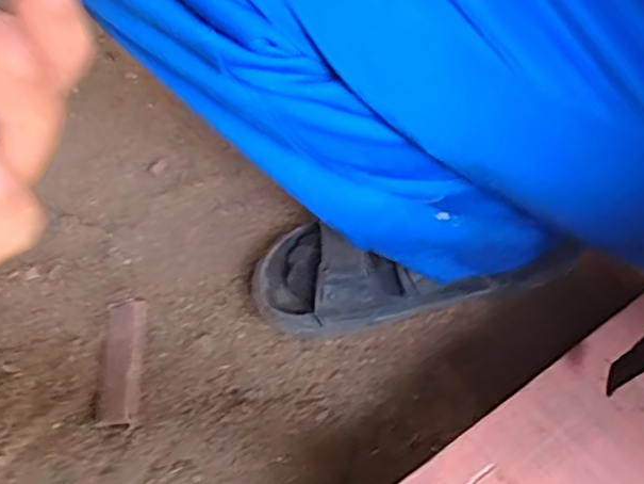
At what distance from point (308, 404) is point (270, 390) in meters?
0.031

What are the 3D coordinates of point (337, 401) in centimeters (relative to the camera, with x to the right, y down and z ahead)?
(1.2, 12.0, 50.6)

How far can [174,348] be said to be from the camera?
53.9 cm

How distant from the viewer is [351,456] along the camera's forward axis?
48.1 centimetres

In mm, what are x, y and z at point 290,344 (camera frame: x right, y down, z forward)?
(-26, 82, 536)

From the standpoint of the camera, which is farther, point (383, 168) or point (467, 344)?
point (467, 344)

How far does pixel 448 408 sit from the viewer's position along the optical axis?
0.500 m

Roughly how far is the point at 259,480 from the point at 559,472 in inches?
7.85

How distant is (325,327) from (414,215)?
0.445 ft

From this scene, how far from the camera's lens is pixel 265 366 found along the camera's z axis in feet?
1.734

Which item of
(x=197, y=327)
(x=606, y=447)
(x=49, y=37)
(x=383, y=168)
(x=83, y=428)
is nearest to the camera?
(x=49, y=37)

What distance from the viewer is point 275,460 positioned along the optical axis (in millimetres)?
478

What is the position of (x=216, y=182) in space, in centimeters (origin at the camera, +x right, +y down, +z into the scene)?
(-10.4, -5.8, 65.4)

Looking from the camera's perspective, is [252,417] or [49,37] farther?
[252,417]

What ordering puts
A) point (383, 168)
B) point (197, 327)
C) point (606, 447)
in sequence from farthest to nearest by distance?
1. point (197, 327)
2. point (606, 447)
3. point (383, 168)

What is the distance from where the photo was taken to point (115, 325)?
1.751ft

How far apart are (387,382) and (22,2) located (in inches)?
16.66

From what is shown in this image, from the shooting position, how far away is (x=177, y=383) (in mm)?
522

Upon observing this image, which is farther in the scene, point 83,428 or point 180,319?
point 180,319

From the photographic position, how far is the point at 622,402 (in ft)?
1.447

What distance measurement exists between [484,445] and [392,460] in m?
0.080

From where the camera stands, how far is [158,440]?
0.492 m

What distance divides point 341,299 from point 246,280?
4.14 inches
